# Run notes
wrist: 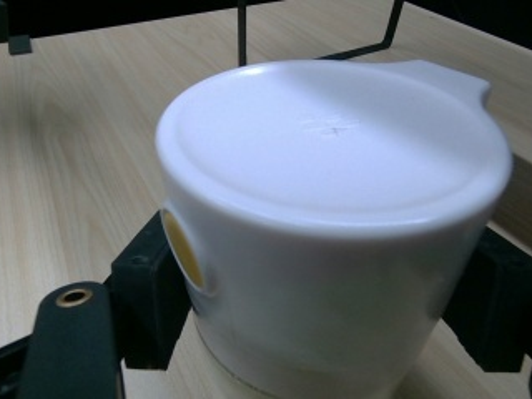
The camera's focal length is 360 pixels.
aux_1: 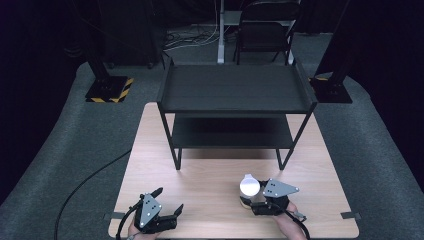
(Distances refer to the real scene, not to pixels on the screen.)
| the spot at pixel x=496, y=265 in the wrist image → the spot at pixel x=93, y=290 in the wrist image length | 7.7 cm. |
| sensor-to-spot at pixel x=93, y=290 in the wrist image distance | 6.7 cm. |
